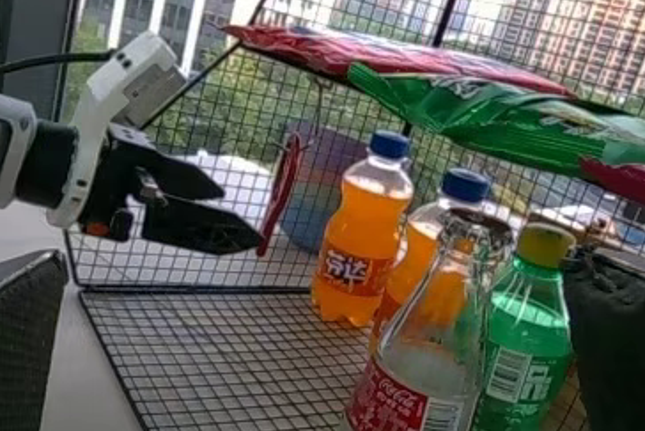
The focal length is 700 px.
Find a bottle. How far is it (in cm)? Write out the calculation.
Location: (364, 229)
Edge pixels: (342, 319), (389, 131)
Size in the image = √((389 − 342)² + (319 − 131)²) = 194 px
Actual size ≈ 14.8 cm
Depth = focal length × actual size / size in the image = 700 × 14.8 / 194 = 53.4 cm
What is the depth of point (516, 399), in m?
0.373
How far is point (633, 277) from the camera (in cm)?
8.3
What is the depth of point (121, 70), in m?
0.389
